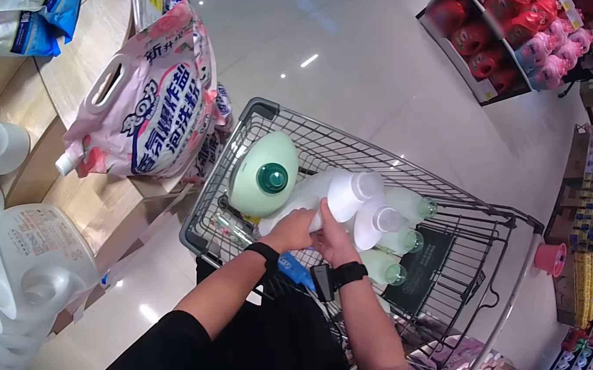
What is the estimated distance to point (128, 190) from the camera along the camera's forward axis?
0.478m

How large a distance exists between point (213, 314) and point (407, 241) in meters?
0.519

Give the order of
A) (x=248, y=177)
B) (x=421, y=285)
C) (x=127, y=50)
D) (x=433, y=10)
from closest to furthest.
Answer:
(x=127, y=50), (x=248, y=177), (x=421, y=285), (x=433, y=10)

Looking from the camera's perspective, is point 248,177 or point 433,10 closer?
point 248,177

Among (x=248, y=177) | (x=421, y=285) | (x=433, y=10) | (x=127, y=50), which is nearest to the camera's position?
(x=127, y=50)

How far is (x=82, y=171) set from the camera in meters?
0.348

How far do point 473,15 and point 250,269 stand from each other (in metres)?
1.902

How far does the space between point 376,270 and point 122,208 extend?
0.632 m

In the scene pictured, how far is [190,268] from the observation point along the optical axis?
127.7 centimetres

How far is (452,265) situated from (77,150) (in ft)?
2.966

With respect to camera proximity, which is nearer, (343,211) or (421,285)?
(343,211)

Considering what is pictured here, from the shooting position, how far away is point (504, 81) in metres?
1.372

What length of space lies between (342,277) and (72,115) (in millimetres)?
544

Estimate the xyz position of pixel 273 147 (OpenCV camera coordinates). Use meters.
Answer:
(-0.050, -0.082, 0.575)

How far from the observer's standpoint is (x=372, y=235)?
0.619 m

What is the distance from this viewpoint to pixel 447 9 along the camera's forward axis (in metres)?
1.267

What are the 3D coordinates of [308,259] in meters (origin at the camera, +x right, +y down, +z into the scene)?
(0.042, 0.255, 0.893)

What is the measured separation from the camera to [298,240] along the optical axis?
19.46 inches

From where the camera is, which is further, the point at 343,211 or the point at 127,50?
the point at 343,211

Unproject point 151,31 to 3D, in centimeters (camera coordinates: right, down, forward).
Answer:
(-21.8, -22.6, 30.8)

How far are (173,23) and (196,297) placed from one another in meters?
0.410

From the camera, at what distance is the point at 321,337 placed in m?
0.681

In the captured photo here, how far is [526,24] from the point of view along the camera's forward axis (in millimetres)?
954
